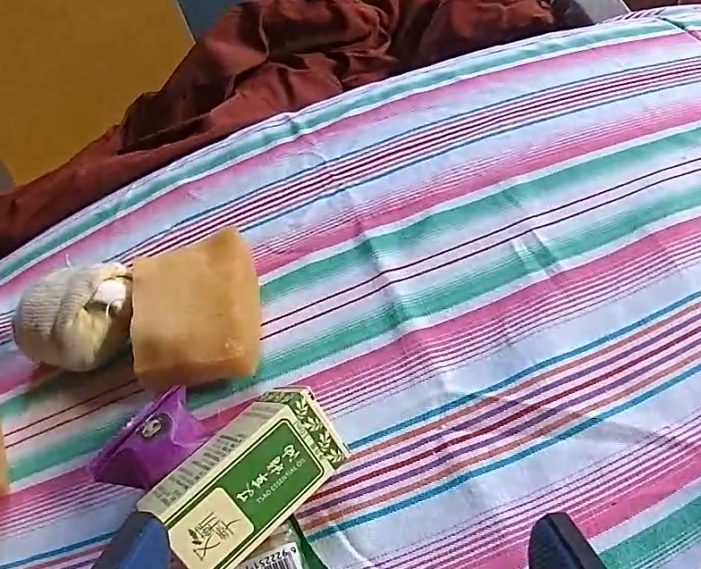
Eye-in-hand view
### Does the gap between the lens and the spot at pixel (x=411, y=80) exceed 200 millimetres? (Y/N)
Y

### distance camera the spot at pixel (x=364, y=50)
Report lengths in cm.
47.0 centimetres

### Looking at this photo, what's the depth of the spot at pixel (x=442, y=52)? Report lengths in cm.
47.8 centimetres

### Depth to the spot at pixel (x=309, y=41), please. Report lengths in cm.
48.5 centimetres

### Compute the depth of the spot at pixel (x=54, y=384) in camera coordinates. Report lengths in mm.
274 millimetres

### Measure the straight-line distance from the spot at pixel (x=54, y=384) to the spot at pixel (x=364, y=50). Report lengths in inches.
14.8 inches

